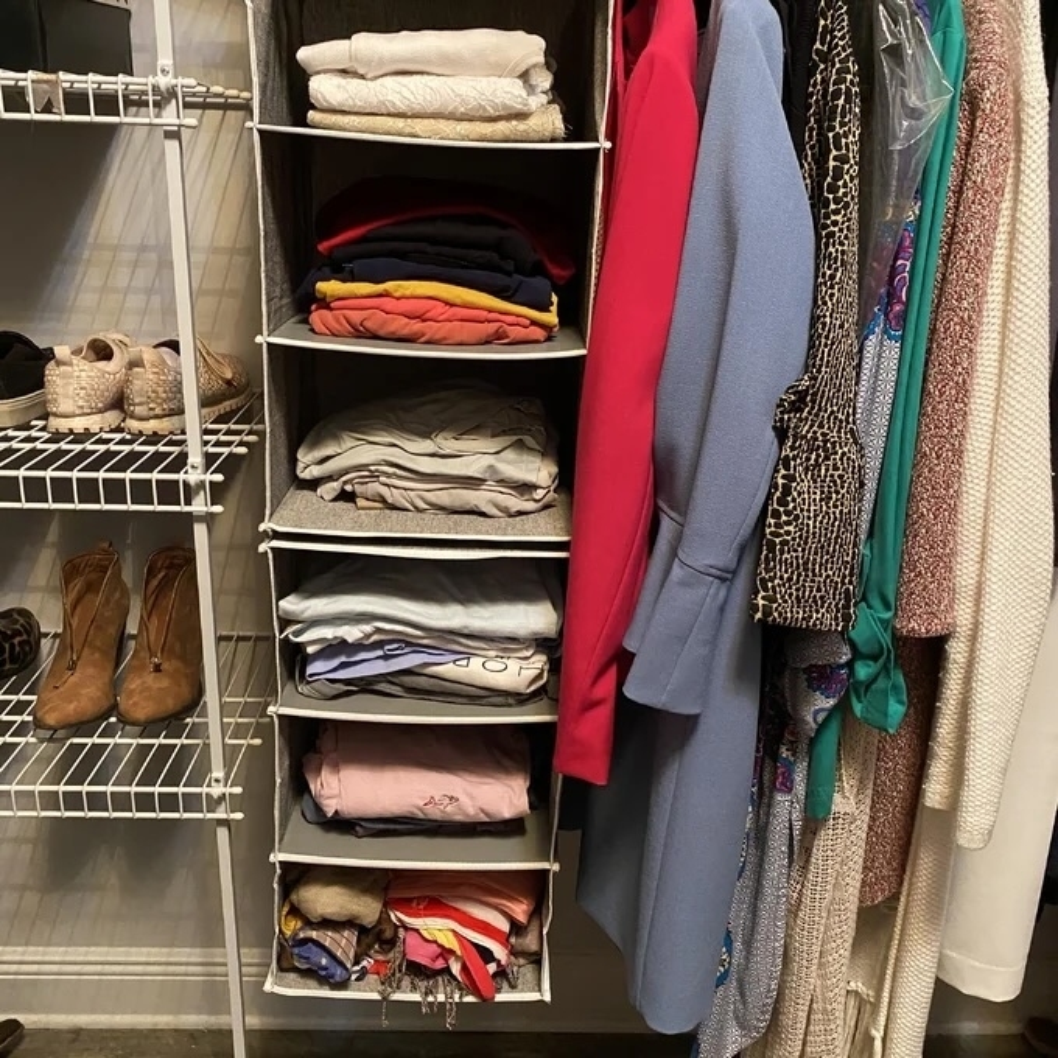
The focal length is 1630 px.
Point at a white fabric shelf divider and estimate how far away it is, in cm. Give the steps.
Pixel: (437, 143)
Endpoints: (254, 125), (606, 147)
Size in the image = √((606 − 254)² + (147 − 125)²) = 353 px
True size ≈ 31.3 cm
Distance from the camera = focal length × true size ÷ size in the image = 1630 × 31.3 ÷ 353 = 144.5 cm
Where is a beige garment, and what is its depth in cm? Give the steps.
Pixel: (448, 128)
Endpoints: (308, 122), (564, 128)
Size in the image = √((564 − 308)² + (128 − 122)²) = 256 px
True size ≈ 22.9 cm
Distance from the camera = focal length × true size ÷ size in the image = 1630 × 22.9 ÷ 256 = 145.8 cm
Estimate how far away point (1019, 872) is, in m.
1.585
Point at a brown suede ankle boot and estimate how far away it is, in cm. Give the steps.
Pixel: (86, 643)
Endpoints: (67, 727), (106, 543)
Size in the image = √((106 − 67)² + (727 − 543)²) = 188 px
True size ≈ 20.3 cm
Distance from the camera = focal length × true size ÷ size in the image = 1630 × 20.3 ÷ 188 = 176.0 cm
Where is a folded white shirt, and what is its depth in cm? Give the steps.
Pixel: (437, 596)
Endpoints: (282, 599), (559, 599)
Size in the image = 559 − 282 = 277 px
True size ≈ 27.3 cm
Distance from the camera = focal length × true size ÷ size in the image = 1630 × 27.3 ÷ 277 = 160.6 cm
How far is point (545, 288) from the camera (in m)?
1.542
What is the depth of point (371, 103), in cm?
145.8
